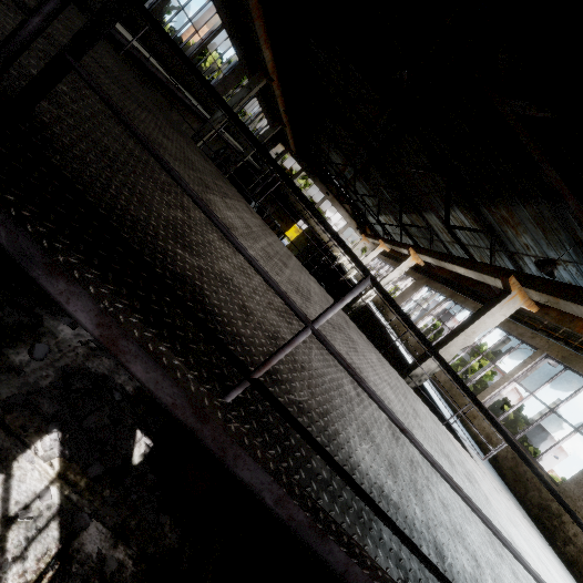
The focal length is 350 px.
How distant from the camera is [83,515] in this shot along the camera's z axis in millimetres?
4868

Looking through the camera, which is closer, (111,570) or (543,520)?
(111,570)

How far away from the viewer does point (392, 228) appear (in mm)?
30675

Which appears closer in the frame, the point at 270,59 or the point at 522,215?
the point at 522,215

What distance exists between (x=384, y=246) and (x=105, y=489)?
25.5 metres

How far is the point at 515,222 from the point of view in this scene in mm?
10859

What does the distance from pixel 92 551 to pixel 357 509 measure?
477 centimetres

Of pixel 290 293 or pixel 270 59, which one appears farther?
pixel 270 59

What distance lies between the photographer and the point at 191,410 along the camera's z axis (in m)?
1.37

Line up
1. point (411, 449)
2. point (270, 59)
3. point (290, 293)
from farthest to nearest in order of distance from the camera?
point (270, 59) > point (290, 293) > point (411, 449)

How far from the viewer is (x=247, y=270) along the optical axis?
278 centimetres

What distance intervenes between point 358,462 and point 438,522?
0.90 metres

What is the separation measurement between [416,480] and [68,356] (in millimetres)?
6130

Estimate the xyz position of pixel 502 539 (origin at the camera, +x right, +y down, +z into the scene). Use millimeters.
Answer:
(786, 918, 1304)

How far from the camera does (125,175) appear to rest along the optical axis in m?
2.05

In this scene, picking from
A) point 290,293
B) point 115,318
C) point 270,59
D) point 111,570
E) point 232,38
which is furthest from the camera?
point 232,38

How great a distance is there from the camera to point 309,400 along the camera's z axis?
6.30 ft

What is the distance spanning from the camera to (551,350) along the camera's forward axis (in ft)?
35.7

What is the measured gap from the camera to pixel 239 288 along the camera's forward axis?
230 centimetres

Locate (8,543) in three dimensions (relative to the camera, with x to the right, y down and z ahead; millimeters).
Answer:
(-3011, 2684, 4113)

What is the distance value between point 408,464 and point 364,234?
3834 cm

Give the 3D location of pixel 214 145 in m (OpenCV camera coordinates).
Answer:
(-6.34, -12.15, 29.48)

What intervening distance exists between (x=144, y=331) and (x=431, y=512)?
2174 mm
